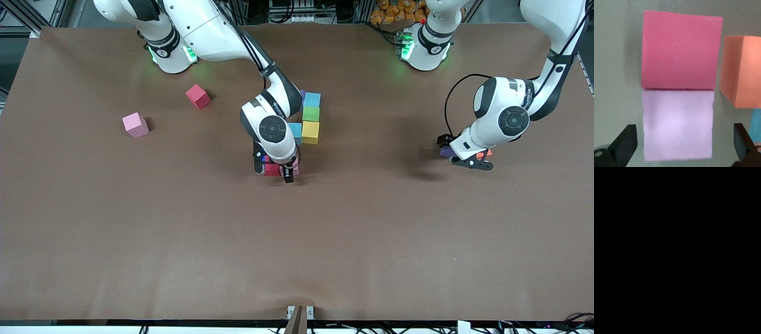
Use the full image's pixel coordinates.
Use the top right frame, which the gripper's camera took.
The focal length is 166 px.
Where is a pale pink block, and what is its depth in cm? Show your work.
Pixel: (678, 124)
Opposite edges: (643, 125), (712, 126)
Span in the image = sqrt((712 - 643)**2 + (126 - 125)**2) = 69 px
Actual span ~ 5.6 cm
Distance from the camera = focal length * actual span / span in the image = 166 * 5.6 / 69 = 13.5 cm
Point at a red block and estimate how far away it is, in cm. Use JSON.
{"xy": [681, 50], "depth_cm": 12.6}
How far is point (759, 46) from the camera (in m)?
0.135
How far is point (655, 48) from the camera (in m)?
0.123
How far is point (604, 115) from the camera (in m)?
0.193
